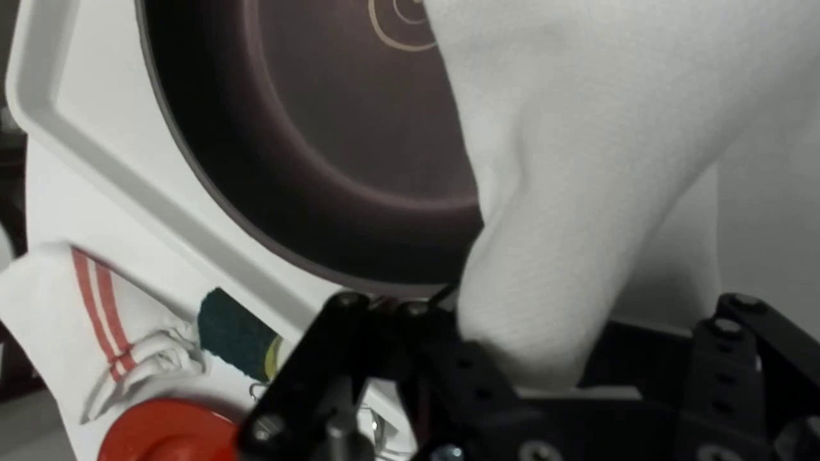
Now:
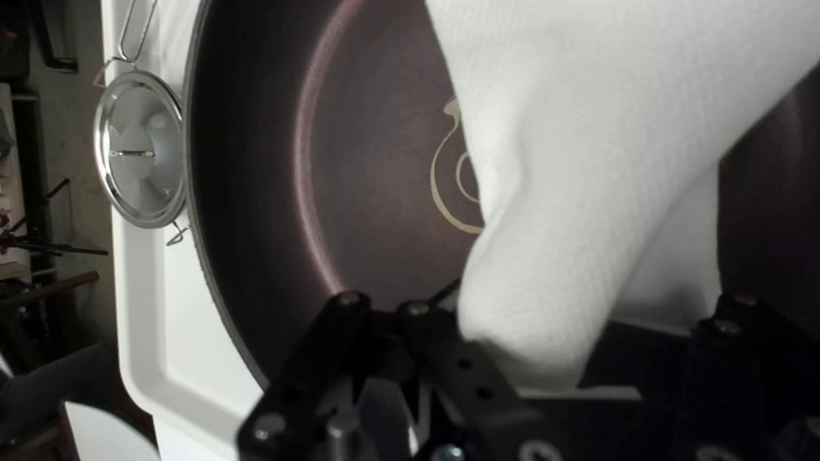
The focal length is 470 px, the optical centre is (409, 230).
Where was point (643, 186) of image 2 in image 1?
moved
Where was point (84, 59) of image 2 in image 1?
out of view
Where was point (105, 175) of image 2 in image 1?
out of view
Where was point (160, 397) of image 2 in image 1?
[40, 126]
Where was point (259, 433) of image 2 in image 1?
on the gripper
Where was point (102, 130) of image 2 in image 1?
out of view
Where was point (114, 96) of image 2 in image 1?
out of view
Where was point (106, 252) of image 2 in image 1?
out of view
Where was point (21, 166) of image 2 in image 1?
out of view
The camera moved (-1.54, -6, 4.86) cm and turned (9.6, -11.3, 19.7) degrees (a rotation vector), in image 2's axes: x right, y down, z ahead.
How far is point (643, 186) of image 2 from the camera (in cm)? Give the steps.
Match in image 1: it moved, so can't triangulate
Depth ≈ 10.1 cm
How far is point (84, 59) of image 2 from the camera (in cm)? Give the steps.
Match in image 1: out of view, so can't triangulate
Depth ≈ 172.0 cm
